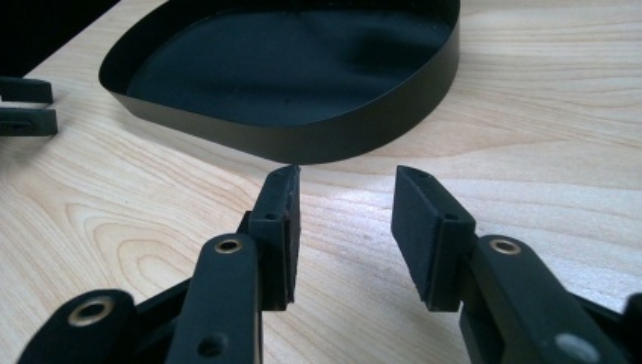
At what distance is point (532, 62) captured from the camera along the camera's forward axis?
16.7cm

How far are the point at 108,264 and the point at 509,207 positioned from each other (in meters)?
0.20

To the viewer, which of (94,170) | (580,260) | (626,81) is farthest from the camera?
(94,170)

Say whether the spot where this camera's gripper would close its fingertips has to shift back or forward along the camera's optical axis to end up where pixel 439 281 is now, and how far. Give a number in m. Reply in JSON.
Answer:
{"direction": "back", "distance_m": 0.035}

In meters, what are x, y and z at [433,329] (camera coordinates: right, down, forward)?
(0.039, 0.051, 0.113)

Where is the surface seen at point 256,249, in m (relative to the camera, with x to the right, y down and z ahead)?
(-0.013, 0.014, 0.070)

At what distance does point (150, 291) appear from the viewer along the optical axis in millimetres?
160

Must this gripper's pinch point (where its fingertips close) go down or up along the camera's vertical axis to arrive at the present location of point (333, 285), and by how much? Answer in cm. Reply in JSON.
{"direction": "down", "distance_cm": 3.5}

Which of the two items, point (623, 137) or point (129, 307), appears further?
point (623, 137)

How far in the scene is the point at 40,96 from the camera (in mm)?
337

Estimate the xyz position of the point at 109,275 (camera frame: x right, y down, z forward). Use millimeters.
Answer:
(-113, 50, 175)

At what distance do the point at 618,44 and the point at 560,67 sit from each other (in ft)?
0.09

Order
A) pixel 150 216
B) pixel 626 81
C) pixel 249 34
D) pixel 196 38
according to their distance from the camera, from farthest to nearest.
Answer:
pixel 196 38, pixel 249 34, pixel 150 216, pixel 626 81

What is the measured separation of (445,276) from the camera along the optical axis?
0.250 ft

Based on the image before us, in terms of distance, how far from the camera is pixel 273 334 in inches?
5.09

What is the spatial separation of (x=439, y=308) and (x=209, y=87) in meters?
0.23

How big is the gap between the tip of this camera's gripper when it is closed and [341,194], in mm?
45

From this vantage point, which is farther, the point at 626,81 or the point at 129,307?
the point at 626,81

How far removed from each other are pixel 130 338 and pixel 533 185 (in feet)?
0.46

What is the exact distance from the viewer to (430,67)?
0.15 m

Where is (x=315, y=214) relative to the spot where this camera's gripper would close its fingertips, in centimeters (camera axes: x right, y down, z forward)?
(-1.1, 0.9, 4.4)

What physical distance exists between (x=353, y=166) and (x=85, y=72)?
366mm

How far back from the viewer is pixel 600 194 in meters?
0.12

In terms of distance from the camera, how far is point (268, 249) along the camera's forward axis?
74 millimetres

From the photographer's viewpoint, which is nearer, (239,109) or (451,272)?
(451,272)

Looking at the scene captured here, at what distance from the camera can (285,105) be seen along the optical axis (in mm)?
209

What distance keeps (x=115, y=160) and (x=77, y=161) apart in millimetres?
44
